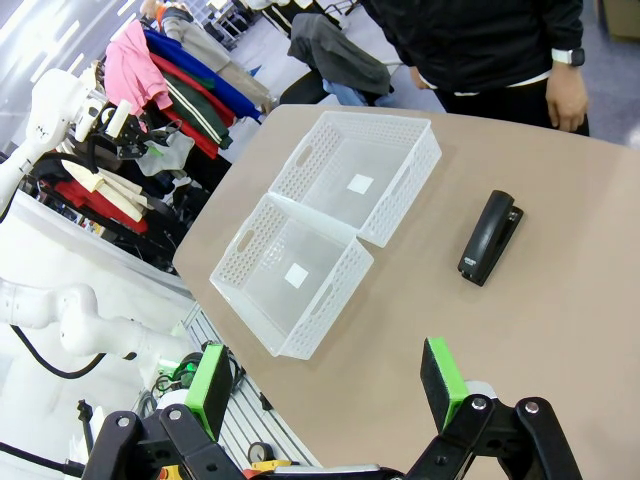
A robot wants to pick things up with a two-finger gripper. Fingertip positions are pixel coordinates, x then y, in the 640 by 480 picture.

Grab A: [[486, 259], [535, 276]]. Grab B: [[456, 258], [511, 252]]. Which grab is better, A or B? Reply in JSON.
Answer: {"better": "B", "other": "finger_hits_object"}

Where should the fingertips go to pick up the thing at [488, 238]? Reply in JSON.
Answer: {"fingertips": [[469, 227], [513, 251]]}

